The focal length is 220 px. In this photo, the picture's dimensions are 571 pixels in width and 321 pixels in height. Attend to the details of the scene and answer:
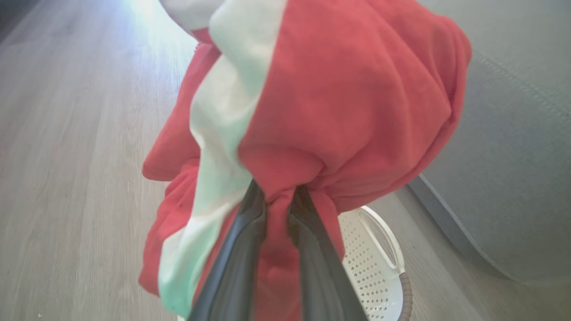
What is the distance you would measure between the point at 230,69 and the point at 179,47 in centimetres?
107.9

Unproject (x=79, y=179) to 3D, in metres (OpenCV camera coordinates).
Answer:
(-0.529, 0.068, 0.546)

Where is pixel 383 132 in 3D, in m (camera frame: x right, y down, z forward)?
(0.037, -0.008, 0.080)

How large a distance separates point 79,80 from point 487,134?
121.2 cm

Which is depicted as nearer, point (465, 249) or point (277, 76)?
point (277, 76)

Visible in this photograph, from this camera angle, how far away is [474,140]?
1.052 feet

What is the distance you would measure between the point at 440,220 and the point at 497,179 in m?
0.161

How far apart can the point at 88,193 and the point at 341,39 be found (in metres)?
0.690

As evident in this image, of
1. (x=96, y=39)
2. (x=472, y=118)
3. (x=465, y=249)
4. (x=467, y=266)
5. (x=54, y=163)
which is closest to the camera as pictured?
(x=472, y=118)

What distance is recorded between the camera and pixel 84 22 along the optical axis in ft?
3.641

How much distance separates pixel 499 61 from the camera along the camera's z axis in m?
0.290

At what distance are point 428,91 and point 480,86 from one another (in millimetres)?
329

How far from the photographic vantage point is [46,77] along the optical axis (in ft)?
2.667

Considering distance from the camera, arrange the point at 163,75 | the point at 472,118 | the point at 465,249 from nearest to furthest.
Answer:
1. the point at 472,118
2. the point at 465,249
3. the point at 163,75

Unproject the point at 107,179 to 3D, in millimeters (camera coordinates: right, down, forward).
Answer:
(-455, 65, 551)

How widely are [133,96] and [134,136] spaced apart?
7.97 inches

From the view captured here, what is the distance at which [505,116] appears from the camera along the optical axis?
11.06 inches

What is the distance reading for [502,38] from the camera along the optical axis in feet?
1.005

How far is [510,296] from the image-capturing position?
407 mm

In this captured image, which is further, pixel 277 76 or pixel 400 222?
pixel 400 222

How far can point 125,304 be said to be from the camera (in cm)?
39.2

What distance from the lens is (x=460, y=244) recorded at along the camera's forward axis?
395 millimetres

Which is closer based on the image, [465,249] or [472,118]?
[472,118]
